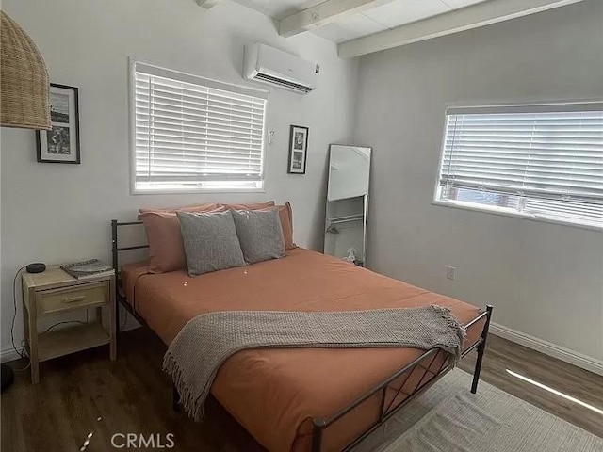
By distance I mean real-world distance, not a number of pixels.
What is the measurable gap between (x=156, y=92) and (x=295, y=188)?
1.57 meters

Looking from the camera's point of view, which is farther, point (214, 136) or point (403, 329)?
point (214, 136)

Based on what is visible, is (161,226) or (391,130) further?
(391,130)

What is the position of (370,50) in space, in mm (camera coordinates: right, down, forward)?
(682, -1730, 3543)

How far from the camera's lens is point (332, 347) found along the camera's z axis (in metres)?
1.58

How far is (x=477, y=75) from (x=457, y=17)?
0.53 m

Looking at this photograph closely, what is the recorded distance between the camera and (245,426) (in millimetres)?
1425

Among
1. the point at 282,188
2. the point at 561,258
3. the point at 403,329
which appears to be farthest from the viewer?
the point at 282,188

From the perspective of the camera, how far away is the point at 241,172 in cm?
328

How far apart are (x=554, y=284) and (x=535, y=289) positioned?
0.14 meters

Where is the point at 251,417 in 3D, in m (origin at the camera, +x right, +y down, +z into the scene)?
(-0.19, 0.74, 1.38)

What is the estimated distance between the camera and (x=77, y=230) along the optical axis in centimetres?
242

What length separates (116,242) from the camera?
2549 mm

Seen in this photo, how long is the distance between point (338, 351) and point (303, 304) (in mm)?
522

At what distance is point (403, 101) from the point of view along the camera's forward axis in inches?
145

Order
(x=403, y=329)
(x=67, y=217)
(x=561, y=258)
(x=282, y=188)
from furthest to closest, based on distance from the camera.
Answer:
1. (x=282, y=188)
2. (x=561, y=258)
3. (x=67, y=217)
4. (x=403, y=329)

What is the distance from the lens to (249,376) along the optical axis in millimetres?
1415

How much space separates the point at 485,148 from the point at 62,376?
362cm

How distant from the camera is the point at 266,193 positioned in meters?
3.46

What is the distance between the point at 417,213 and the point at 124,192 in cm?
270

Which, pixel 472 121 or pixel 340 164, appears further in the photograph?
pixel 340 164

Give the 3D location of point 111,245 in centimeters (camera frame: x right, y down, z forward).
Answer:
(-136, 14, 257)

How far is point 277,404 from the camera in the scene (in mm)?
1297
